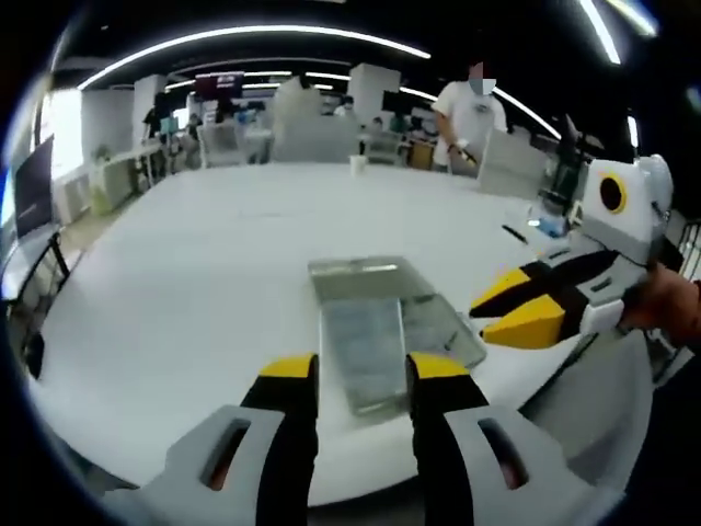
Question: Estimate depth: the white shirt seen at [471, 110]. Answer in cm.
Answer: about 121.4 cm

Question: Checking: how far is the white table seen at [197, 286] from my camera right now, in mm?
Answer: about 312 mm

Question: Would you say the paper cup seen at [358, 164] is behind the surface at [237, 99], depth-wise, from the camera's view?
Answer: no

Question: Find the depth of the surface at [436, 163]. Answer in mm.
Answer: about 1535 mm

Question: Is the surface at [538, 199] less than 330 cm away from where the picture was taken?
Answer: yes

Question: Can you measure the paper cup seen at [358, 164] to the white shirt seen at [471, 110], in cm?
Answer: about 98.7 cm

